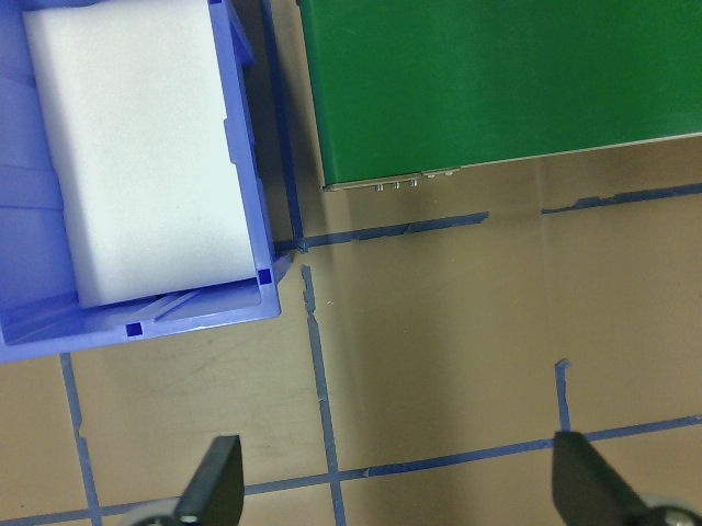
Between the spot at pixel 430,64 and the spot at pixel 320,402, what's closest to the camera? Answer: Of the spot at pixel 430,64 and the spot at pixel 320,402, the lower depth value goes to the spot at pixel 430,64.
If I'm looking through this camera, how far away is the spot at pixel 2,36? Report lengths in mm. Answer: The distance between the camera and the spot at pixel 2,36 comes out to 402 millimetres.
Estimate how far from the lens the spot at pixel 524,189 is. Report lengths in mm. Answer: The spot at pixel 524,189 is at a depth of 491 millimetres.
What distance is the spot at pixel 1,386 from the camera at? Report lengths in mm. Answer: From where the picture was taken, the spot at pixel 1,386 is about 495 millimetres away.
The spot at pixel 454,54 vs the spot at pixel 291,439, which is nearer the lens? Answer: When the spot at pixel 454,54 and the spot at pixel 291,439 are compared by distance to the camera, the closer is the spot at pixel 454,54.
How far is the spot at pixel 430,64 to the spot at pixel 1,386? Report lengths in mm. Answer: The spot at pixel 1,386 lies at a distance from the spot at pixel 430,64 of about 502 millimetres.
